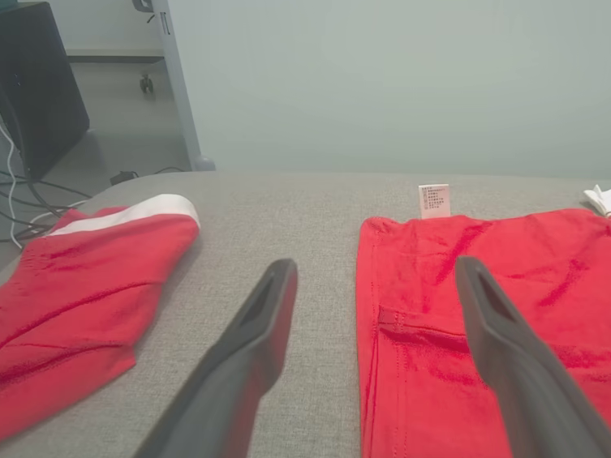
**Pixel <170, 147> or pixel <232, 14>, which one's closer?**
pixel <232, 14>

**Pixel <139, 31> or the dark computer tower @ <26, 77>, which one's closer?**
the dark computer tower @ <26, 77>

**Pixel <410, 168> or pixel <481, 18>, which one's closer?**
pixel <481, 18>

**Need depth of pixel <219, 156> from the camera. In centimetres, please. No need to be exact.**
88 cm

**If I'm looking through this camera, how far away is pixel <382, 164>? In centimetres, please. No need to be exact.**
81 cm

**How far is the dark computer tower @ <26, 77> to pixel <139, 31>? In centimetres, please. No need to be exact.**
161 cm

